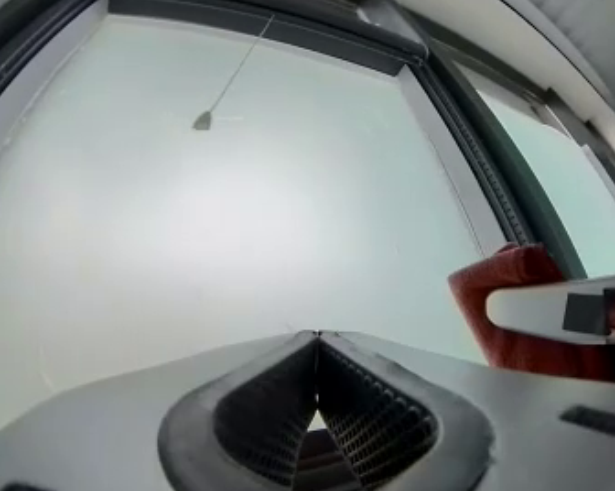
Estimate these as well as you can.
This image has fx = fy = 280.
The spot at x=478, y=275 is how far from the spot at x=319, y=316? Report lengths in millimeters. Roughly is fine. Leave out the unit.
191
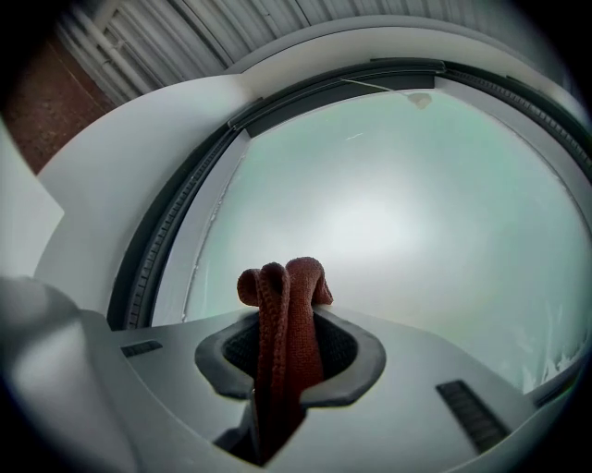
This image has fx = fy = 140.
The spot at x=340, y=233 is how far from the spot at x=277, y=141? Report lengths in millimeters. Roughly is fine. Leave out the unit.
361
